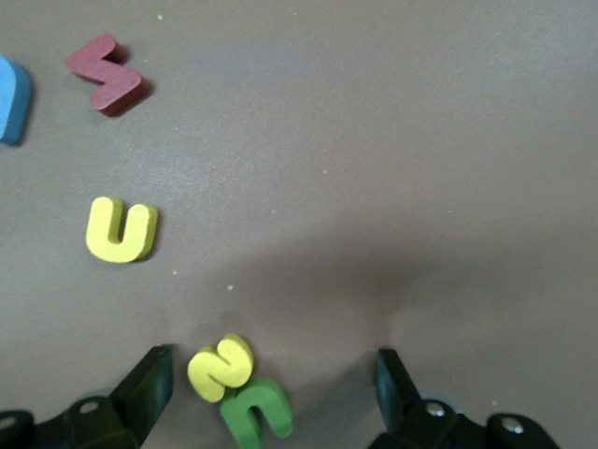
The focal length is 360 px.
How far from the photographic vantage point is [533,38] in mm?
147

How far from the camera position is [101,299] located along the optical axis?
5.79 inches

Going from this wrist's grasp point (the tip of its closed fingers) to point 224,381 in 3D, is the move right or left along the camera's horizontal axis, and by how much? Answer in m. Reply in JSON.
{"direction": "left", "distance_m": 0.019}

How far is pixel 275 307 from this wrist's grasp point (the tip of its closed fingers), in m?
0.031

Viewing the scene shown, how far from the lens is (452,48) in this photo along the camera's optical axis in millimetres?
147

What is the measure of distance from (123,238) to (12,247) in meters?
0.050

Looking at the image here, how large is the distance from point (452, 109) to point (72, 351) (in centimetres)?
18.5

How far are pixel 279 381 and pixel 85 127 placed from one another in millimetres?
131

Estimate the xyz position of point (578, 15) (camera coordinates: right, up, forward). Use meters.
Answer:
(0.113, 0.086, 0.147)

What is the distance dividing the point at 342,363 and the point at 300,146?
0.296 feet

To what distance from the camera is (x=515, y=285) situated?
0.147 meters

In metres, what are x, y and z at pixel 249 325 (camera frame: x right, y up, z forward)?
(-0.021, -0.040, 0.147)

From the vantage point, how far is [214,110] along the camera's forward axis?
0.147 m

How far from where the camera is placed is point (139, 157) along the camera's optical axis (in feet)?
0.482

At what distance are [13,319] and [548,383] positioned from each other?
0.728ft

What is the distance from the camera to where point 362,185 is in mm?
147

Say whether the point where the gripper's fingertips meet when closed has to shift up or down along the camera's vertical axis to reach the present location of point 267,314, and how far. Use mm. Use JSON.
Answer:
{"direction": "up", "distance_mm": 24}

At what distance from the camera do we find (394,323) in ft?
0.484

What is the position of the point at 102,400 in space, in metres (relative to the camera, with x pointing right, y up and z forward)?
(-0.061, -0.054, 0.110)

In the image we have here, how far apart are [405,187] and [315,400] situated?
0.311ft

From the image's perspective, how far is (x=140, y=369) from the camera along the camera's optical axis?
0.129 m

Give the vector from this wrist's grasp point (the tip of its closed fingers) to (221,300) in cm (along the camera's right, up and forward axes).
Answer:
(-2.2, 2.9, -1.6)
